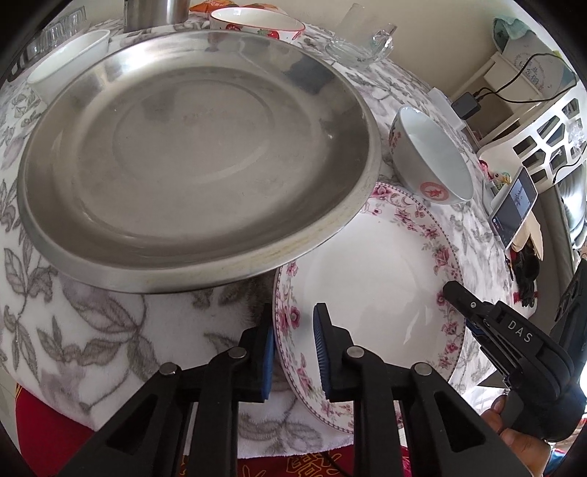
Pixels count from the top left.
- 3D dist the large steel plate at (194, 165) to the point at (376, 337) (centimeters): 16.4
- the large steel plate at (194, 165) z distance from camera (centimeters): 11.3
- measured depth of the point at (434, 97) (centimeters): 35.9
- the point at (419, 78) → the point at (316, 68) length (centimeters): 52.9
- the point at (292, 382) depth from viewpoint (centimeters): 9.3
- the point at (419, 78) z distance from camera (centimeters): 40.2
